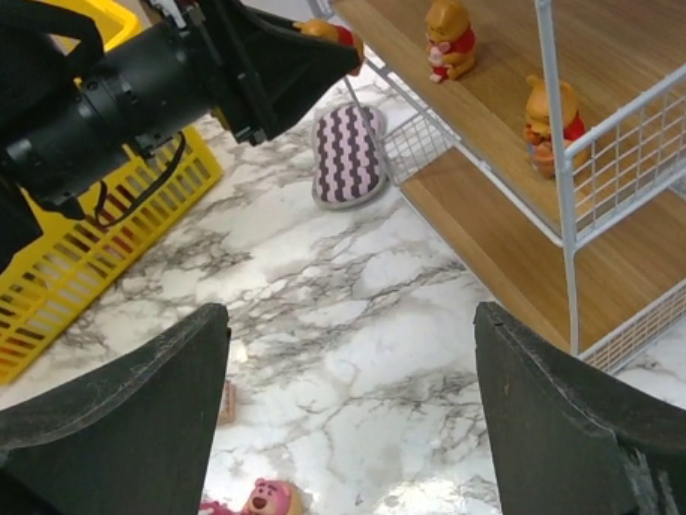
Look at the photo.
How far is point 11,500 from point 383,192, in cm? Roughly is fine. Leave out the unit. 62
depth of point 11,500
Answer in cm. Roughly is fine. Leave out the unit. 6
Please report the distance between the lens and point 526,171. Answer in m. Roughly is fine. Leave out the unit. 0.31
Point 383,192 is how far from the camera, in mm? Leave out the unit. 673
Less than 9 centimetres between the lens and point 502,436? no
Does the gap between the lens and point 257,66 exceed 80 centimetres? no
